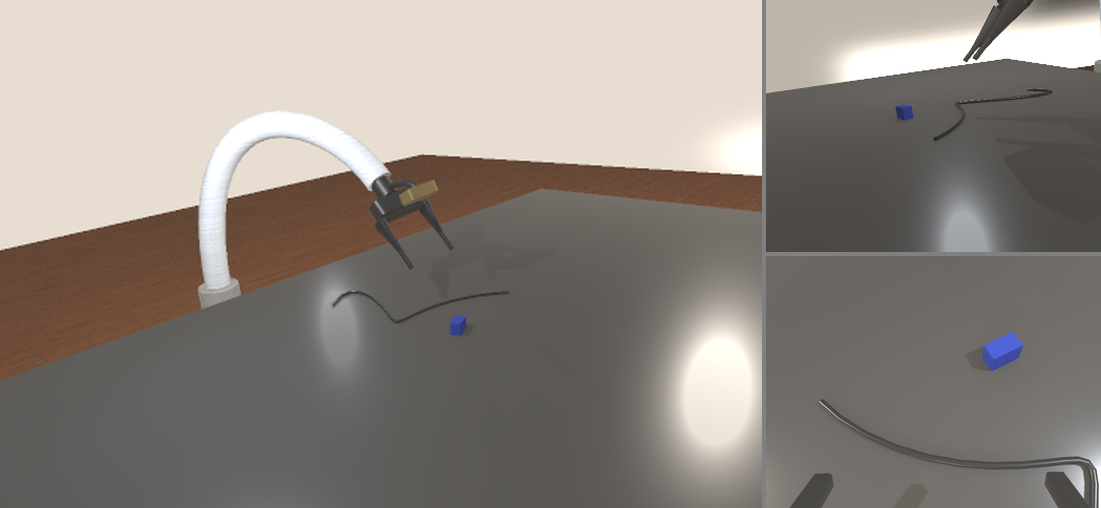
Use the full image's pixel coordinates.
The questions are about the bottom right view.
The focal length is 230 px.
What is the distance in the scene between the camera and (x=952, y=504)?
0.185m

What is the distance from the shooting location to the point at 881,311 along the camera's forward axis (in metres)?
0.285

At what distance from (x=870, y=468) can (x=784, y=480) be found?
0.077 meters

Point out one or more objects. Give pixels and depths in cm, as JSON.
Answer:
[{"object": "block", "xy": [1002, 351], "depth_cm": 21.4}]

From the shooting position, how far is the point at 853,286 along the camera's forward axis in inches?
12.25

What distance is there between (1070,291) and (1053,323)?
0.052m

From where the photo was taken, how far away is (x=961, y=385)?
0.751ft

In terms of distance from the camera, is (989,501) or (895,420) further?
(895,420)

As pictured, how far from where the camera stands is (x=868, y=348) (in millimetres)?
263

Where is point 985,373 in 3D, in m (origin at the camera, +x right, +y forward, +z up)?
(0.052, 0.232, 0.009)

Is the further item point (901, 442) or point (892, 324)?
point (892, 324)

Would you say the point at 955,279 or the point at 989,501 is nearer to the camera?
the point at 989,501

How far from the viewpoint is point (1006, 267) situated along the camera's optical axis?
0.963 feet

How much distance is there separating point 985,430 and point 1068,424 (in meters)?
0.071

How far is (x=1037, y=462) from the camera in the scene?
0.185 metres

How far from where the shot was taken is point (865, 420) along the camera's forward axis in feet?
0.739

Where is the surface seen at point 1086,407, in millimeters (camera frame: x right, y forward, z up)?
(136, 205, -22)

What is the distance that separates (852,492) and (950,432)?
0.313 feet
